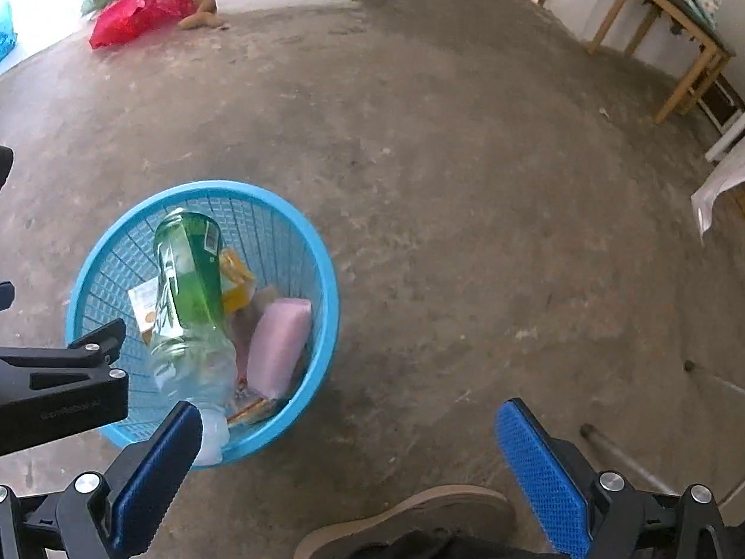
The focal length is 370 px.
(1) Horizontally in the photo, is the path from the shoe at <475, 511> to the pink sponge-like block at <283, 328> to the right or to the left?
Solution: left
(2) Given a maximum jaw aperture of 1 inch, is the pink sponge-like block at <283, 328> too wide to be grasped between the jaws? Return a boolean.
Solution: true
(3) which way does the pink sponge-like block at <283, 328> move in the image to get to the shoe, up or down?
Solution: down
